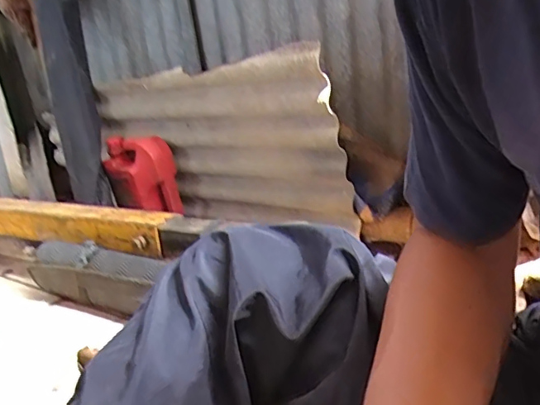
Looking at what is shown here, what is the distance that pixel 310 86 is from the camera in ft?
3.00

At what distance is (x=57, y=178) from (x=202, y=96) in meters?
1.03

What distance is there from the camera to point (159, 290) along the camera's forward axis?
54.3cm

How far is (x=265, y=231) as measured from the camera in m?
0.56

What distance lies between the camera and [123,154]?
1.24 m

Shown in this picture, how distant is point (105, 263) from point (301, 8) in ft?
2.18

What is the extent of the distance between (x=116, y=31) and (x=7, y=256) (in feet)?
2.29

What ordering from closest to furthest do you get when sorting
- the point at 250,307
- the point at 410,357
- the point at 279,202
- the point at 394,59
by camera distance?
the point at 410,357, the point at 250,307, the point at 394,59, the point at 279,202

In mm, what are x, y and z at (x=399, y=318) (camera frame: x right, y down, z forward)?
(92, 83, 367)

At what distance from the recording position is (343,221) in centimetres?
106.1

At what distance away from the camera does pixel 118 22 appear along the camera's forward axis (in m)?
1.48

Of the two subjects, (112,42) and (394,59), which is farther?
(112,42)

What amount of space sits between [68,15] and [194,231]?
0.71m

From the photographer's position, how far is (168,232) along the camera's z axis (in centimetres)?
99.9

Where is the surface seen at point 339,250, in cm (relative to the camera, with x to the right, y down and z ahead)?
(6.7, 4.6, 49.9)

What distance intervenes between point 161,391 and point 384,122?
77.4 cm

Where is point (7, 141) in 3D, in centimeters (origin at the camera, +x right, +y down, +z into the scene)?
(-80.0, -18.5, 157.3)

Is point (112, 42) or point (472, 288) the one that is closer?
point (472, 288)

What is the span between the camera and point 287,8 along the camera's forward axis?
1116 millimetres

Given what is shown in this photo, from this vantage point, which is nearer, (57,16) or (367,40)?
(367,40)

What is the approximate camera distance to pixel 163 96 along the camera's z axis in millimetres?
1145

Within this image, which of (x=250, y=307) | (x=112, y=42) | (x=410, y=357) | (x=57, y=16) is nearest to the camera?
(x=410, y=357)

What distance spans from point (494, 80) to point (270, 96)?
0.74 metres
